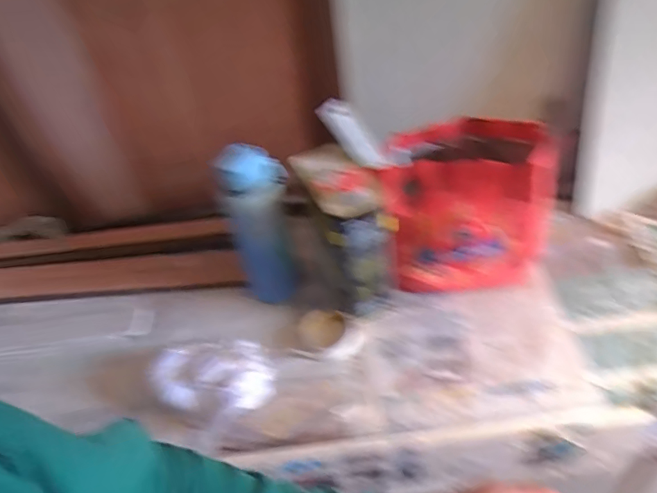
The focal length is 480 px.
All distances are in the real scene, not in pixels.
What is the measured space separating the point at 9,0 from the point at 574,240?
1.011 metres

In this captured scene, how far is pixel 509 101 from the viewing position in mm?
1392

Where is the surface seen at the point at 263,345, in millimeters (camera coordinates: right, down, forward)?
(-112, 172, 846)

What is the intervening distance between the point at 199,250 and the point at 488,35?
0.867m

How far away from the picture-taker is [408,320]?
2.777 feet

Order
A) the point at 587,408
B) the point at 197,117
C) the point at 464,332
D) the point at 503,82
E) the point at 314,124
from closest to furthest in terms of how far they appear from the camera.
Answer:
the point at 587,408 < the point at 464,332 < the point at 197,117 < the point at 314,124 < the point at 503,82

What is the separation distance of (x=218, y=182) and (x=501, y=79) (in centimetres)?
94.5

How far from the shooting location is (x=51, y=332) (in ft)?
3.076

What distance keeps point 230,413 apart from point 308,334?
200 millimetres

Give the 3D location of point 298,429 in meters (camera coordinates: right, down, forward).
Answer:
(-0.045, 0.275, 0.728)

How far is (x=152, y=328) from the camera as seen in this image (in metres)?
0.916

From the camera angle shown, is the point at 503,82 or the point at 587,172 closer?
the point at 587,172

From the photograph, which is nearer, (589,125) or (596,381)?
(596,381)

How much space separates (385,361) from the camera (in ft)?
2.572

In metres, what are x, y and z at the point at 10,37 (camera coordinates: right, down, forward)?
(-0.511, -0.336, 0.800)

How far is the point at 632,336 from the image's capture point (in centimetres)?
75.9

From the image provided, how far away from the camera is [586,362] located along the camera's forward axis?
2.404 feet

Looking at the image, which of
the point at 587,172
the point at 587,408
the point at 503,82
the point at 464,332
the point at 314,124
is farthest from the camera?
the point at 503,82

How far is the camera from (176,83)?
92.5cm

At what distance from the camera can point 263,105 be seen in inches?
38.07

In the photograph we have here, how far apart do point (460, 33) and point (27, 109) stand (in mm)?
952

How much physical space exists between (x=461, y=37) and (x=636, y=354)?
813 millimetres

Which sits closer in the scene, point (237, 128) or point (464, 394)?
point (464, 394)
